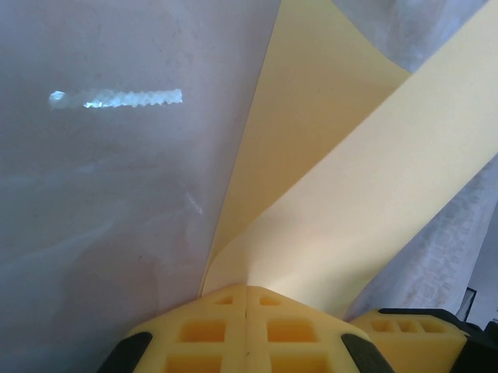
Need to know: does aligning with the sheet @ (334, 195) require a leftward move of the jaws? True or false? False
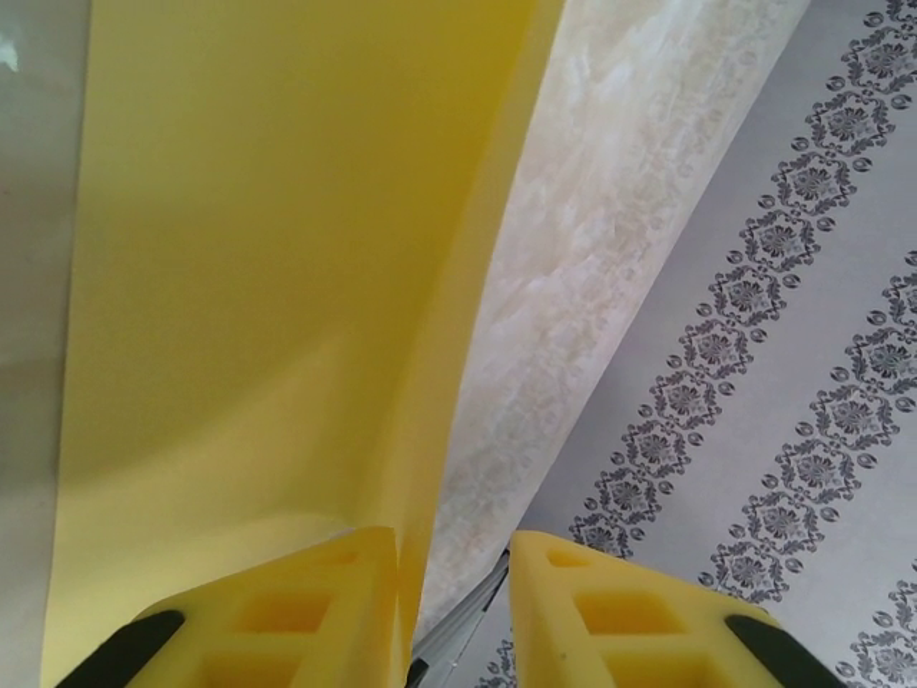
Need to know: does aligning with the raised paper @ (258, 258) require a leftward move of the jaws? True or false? True
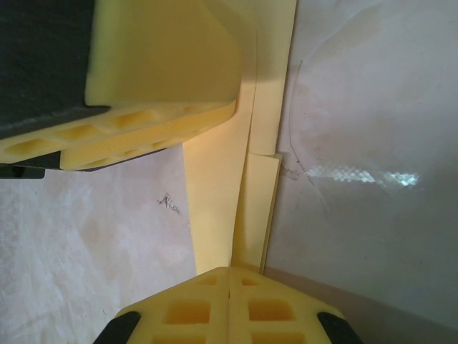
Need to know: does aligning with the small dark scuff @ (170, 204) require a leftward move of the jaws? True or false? True
